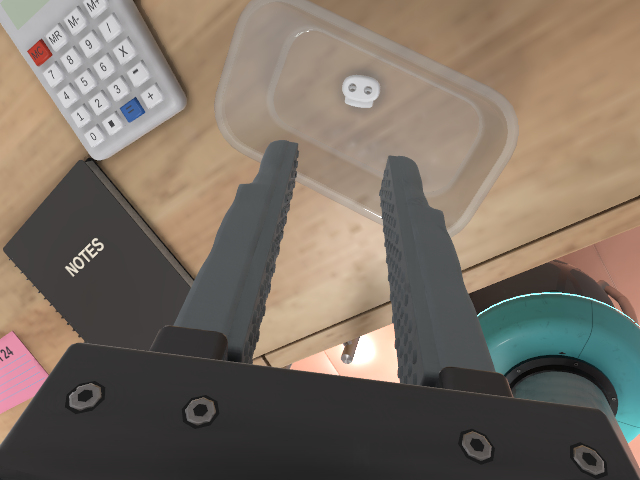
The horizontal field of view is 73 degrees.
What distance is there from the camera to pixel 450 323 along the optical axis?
9.0 centimetres

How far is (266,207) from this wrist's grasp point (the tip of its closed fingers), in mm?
55

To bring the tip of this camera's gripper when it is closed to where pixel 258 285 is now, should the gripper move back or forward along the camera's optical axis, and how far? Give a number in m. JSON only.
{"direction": "back", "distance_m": 0.072}

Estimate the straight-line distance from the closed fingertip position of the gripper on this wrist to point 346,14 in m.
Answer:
0.156

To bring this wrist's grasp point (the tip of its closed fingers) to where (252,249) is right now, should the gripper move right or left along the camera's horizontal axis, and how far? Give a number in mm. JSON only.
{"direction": "left", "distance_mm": 24}

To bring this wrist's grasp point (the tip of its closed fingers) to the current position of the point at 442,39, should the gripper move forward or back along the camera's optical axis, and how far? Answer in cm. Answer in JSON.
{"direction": "forward", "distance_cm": 9.6}

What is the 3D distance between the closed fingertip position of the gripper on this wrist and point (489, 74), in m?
0.154

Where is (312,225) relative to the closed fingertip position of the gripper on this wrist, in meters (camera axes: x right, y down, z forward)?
(-0.014, 0.016, 0.164)

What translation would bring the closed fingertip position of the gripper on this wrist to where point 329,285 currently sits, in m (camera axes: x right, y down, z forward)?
(0.000, 0.064, 0.179)

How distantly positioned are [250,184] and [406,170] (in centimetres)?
5.6

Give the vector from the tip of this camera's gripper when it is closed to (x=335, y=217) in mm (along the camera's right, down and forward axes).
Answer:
(4, 11, 156)

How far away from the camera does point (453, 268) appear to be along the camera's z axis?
106mm

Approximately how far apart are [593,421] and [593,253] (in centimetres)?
116.1

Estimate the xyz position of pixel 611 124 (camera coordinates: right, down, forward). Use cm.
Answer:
(17.2, -6.8, 25.4)

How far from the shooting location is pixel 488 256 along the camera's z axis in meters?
0.302

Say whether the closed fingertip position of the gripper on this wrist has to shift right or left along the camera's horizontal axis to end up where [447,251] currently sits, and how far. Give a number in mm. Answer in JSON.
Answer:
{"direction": "right", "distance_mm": 25}

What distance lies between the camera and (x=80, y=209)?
369mm

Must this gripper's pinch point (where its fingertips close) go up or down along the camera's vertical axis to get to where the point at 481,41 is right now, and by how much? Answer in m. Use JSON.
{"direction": "up", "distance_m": 0.091}

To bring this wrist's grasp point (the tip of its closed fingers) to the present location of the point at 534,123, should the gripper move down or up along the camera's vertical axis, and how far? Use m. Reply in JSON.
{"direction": "up", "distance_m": 0.044}

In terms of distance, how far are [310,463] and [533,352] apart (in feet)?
2.652
